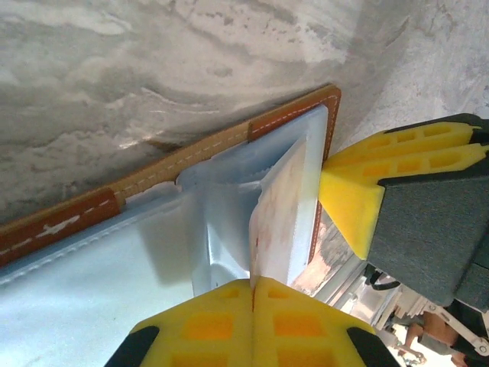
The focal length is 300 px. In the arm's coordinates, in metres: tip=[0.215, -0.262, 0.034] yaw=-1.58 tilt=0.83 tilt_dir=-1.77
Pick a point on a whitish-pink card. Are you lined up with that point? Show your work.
Whitish-pink card: pixel (279, 206)
Where the gripper would land if it went straight down: (201, 255)
Error right in the image ~ 0.023 m
Error up in the image ~ 0.018 m
Image right, in the arm's axes = (cos(yaw), sin(yaw)) = (cos(-1.58), sin(-1.58)) = (-0.009, -1.000)
Image up, in the arm's axes = (-sin(yaw), cos(yaw)) = (1.000, -0.009)
Move = error right * image right + error up * image up = 0.023 * (-0.009, -1.000) + 0.018 * (1.000, -0.009) = (0.018, -0.023) m
New position = tip + move = (0.215, -0.262) + (0.018, -0.023) = (0.233, -0.285) m
Distance to move = sqrt(0.018**2 + (-0.023)**2) = 0.029 m
Lined up (within 0.02 m)? 0.029 >= 0.02, so no
